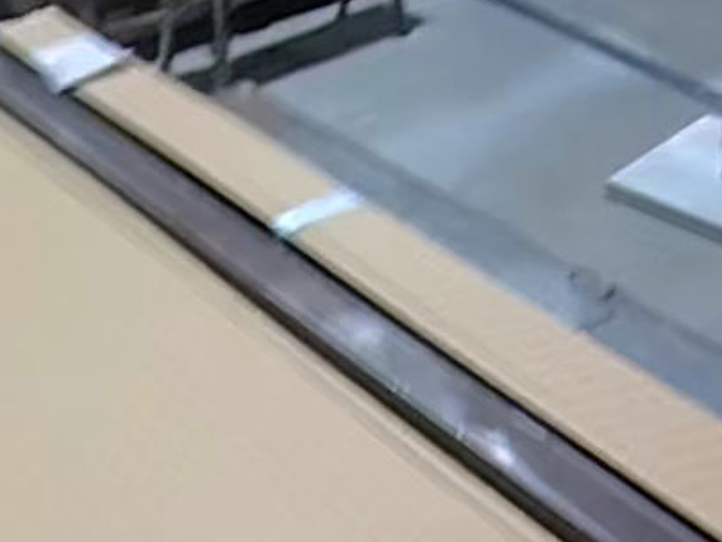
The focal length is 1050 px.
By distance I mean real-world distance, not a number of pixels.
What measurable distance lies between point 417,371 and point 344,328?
64mm

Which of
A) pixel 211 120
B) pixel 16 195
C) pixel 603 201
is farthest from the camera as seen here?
pixel 603 201

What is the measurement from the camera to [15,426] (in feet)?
2.072

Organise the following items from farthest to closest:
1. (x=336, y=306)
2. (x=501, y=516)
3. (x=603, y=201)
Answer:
(x=603, y=201) > (x=336, y=306) > (x=501, y=516)

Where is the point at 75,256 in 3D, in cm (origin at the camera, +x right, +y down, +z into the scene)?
(-21.0, -1.1, 76.1)

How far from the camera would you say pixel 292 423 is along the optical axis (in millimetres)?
613

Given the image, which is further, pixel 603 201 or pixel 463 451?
pixel 603 201

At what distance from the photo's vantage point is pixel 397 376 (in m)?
0.625

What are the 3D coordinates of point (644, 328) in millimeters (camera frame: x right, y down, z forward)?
(208, 42, 781)

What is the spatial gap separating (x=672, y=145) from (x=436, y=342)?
194.2 cm

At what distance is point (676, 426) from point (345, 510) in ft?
0.667

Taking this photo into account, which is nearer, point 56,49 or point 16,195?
point 16,195

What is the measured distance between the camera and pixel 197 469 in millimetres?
594

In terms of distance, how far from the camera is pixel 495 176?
2.549 metres

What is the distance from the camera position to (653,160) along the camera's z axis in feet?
7.902

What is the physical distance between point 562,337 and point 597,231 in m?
1.809

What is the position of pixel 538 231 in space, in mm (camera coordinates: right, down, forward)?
(407, -89, 2430)

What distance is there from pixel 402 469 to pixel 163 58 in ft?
7.963

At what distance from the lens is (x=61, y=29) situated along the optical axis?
1106mm

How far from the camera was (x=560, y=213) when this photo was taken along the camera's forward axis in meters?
2.457

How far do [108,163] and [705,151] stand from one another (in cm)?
183.7

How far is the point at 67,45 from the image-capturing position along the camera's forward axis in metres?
1.091

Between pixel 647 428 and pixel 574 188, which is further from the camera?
pixel 574 188
